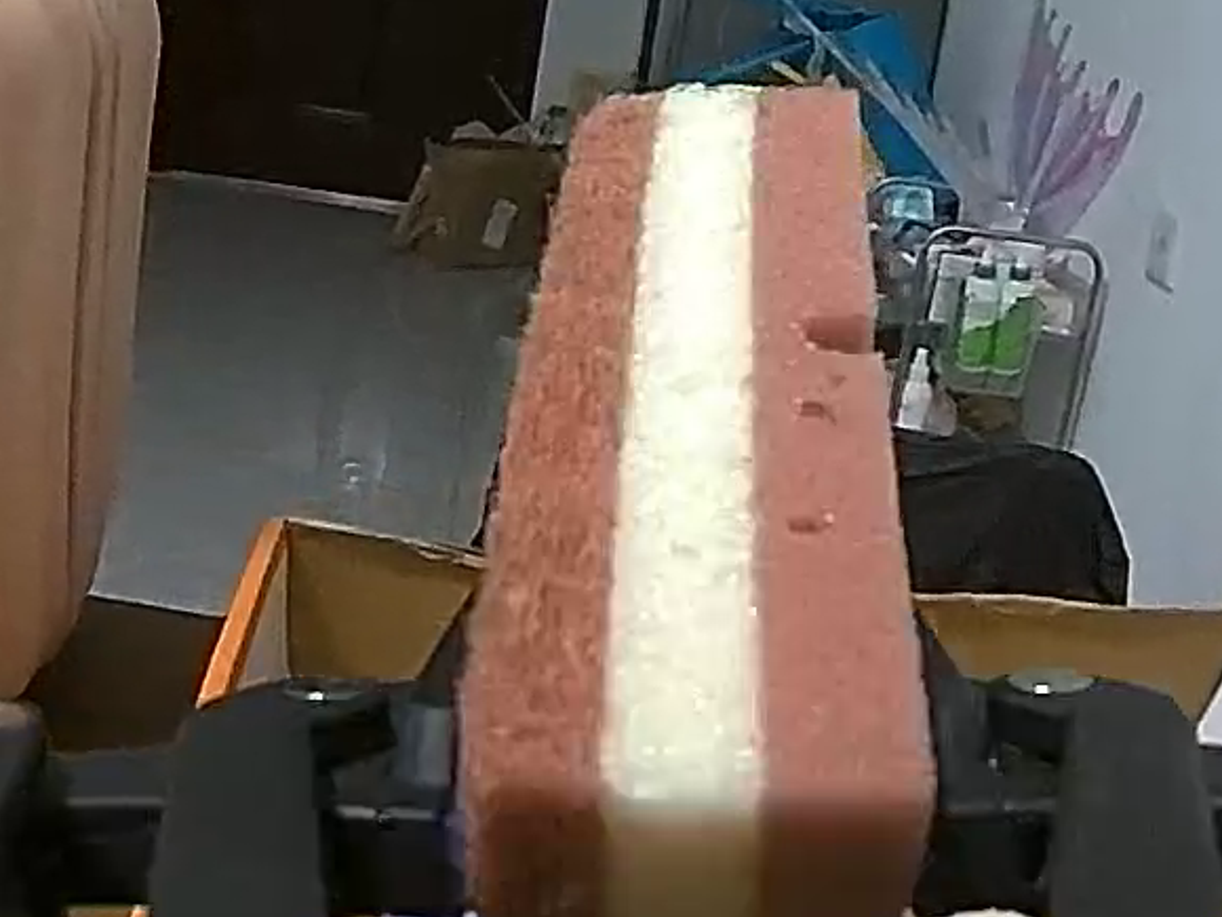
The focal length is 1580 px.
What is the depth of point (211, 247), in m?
3.96
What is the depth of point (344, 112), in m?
4.78
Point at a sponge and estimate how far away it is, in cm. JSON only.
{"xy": [696, 774], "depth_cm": 9.4}
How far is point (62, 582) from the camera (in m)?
0.42
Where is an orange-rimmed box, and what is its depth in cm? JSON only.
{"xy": [344, 603], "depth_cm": 46.7}
